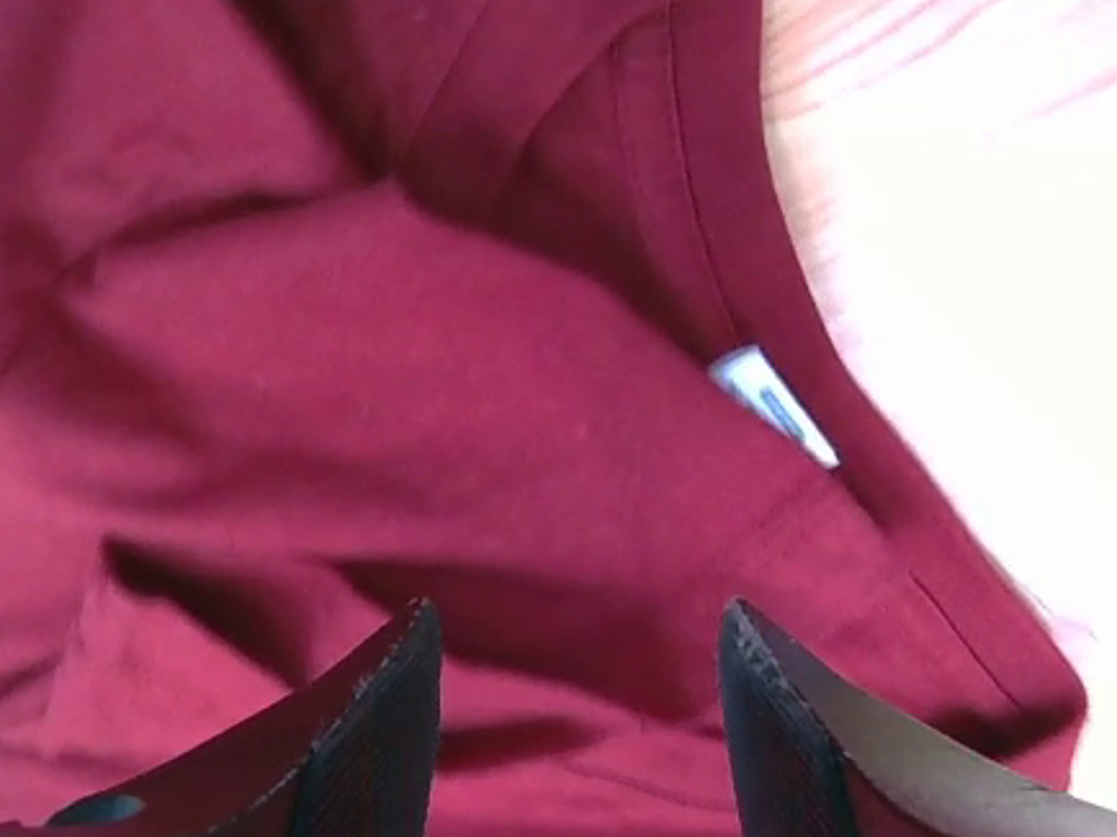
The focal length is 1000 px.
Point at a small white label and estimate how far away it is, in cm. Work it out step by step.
Location: (745, 374)
Opposite edges: (728, 357), (836, 464)
Span in pixels = √((836 - 728)² + (464 - 357)²) = 152 px
True span ≈ 2.8 cm
Depth = focal length × true span / span in pixels = 1000 × 2.8 / 152 = 18.4 cm
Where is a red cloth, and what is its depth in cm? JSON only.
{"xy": [271, 256], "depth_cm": 17.4}
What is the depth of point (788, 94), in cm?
17.1
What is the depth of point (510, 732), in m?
0.212
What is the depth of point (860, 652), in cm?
20.5
